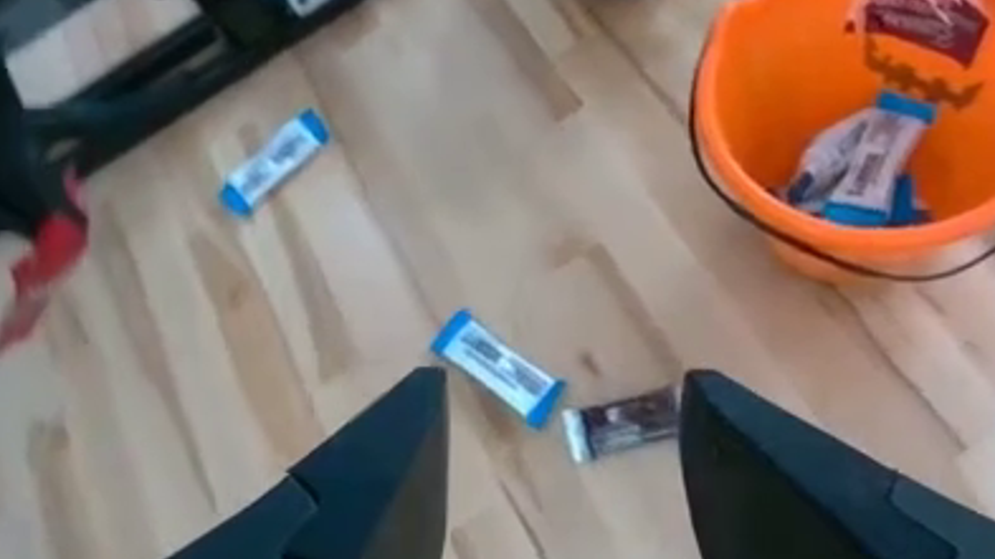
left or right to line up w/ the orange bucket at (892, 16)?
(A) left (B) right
B
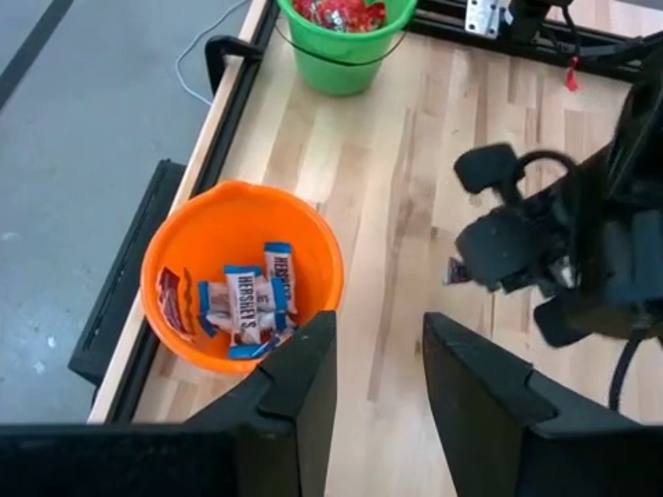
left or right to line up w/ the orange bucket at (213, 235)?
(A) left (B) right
A
